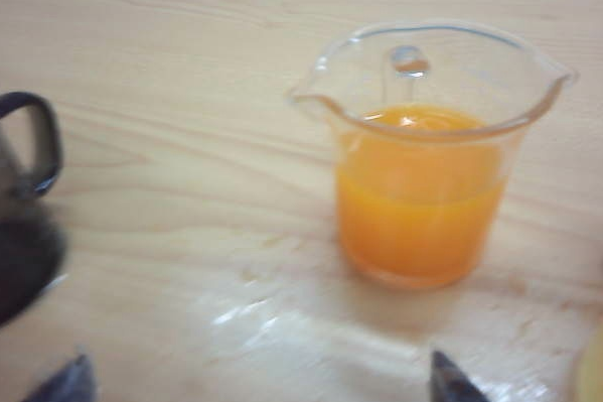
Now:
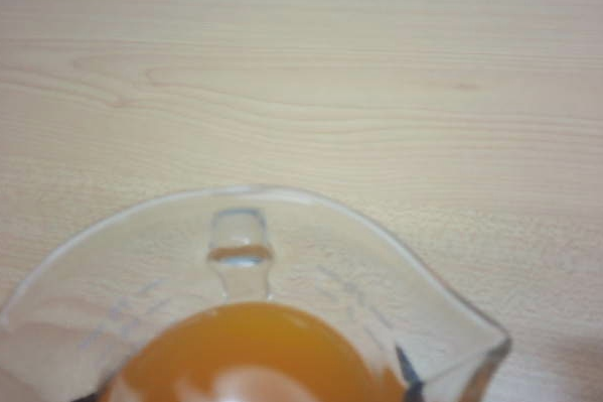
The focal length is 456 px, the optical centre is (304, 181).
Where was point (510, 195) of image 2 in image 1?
[580, 88]
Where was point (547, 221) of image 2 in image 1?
out of view
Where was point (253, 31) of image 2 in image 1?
out of view
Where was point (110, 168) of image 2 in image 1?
[272, 65]
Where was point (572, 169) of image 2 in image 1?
out of view
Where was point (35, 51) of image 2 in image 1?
out of view
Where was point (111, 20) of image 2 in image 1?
out of view
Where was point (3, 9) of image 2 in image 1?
out of view
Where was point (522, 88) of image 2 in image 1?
[596, 19]
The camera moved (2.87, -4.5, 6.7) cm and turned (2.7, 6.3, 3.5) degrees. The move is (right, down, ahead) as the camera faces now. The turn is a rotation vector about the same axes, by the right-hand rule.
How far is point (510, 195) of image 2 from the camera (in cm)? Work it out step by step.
Same point in image 1: (580, 88)
Lens distortion: small
Without the rotation = (580, 88) rotated by (-2.7, -6.3, -3.5) degrees = (508, 101)
Parallax in y = 101 - 195 = -94 px
Pixels from centre = 101 - 181 = -80 px
Depth = (focal length * move down - pixels from centre * move ahead) / parallax = (456 * (-4.5) - (-80) * 6.7) / (-94) = (-2052 - (-536)) / (-94) = -1516 / (-94) = 16.1 cm
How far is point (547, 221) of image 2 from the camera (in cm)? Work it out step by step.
Same point in image 1: out of view, so can't triangulate
Depth: about 15.1 cm
